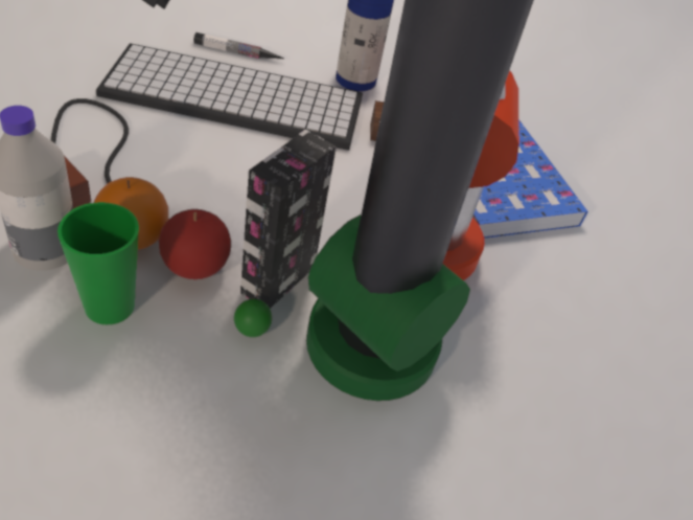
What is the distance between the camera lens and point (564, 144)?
106.6cm

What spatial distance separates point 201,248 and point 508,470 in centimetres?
37.5

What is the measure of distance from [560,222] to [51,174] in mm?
614

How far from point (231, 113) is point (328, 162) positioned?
1.073ft

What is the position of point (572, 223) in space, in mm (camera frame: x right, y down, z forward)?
(295, -48, 934)

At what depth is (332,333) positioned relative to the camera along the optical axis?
712 mm

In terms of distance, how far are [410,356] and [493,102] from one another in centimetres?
26.9

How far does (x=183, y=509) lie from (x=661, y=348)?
552mm

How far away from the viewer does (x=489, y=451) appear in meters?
0.688

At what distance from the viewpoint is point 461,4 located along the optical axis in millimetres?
429

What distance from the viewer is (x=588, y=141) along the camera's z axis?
1.081 metres

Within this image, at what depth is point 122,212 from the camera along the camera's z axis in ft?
2.226

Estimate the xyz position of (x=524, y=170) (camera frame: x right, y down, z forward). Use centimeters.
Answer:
(23.9, -12.1, 96.2)

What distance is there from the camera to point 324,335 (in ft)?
2.325

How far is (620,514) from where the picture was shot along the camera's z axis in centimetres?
66.4

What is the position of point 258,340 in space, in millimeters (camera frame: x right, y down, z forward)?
(-92, 84, 735)

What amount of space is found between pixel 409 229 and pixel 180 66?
600mm

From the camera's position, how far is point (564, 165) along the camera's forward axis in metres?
1.029
